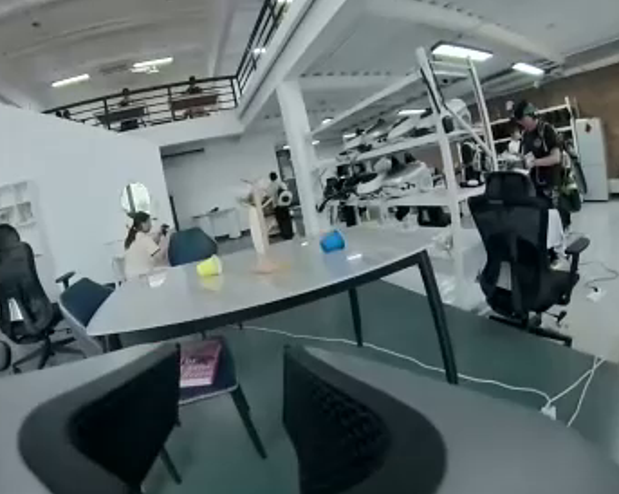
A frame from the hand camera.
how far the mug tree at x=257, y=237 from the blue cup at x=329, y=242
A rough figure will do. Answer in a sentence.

A straight line from the mug tree at x=257, y=237 to the blue cup at x=329, y=242 would be 35 centimetres long.

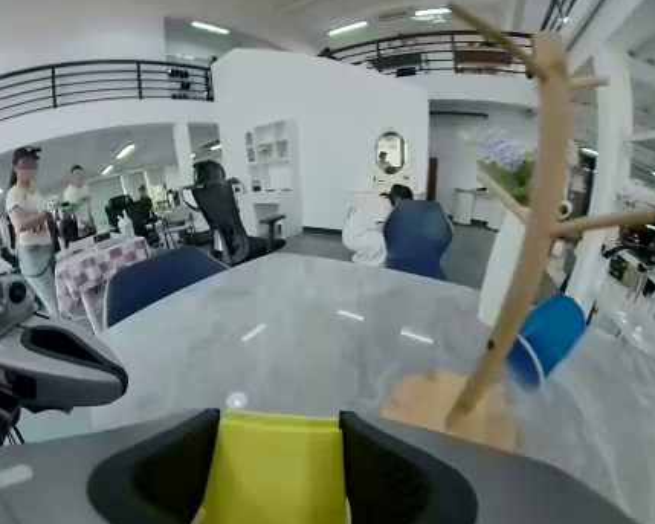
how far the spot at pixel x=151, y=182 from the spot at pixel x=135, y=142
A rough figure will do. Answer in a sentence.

A straight line from the spot at pixel x=151, y=182 to the spot at pixel x=135, y=142 would be 100 centimetres long.

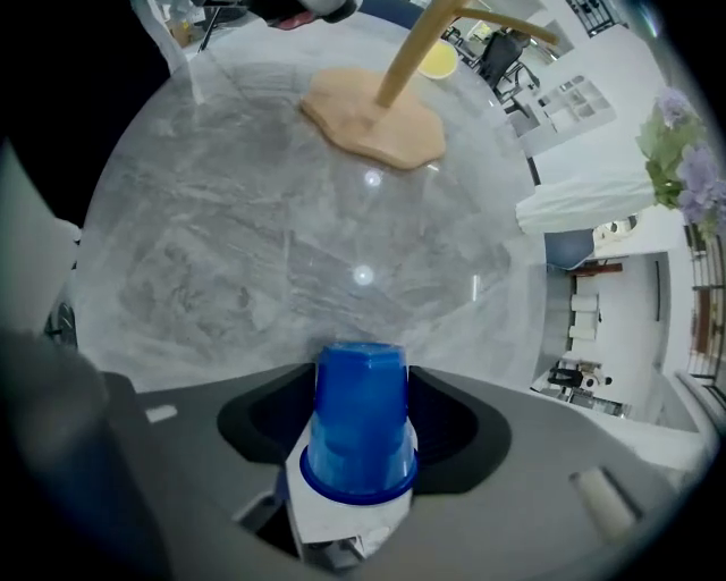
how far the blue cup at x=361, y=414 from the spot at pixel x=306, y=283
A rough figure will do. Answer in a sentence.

A straight line from the blue cup at x=361, y=414 to the spot at pixel x=306, y=283 would be 8 centimetres long.

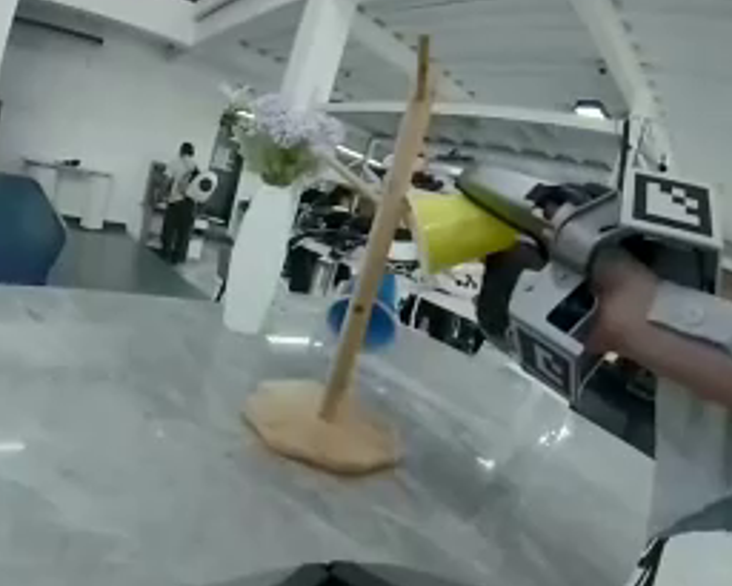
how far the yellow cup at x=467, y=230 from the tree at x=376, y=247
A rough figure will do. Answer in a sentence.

A straight line from the yellow cup at x=467, y=230 to the tree at x=376, y=247 would be 8 centimetres long.

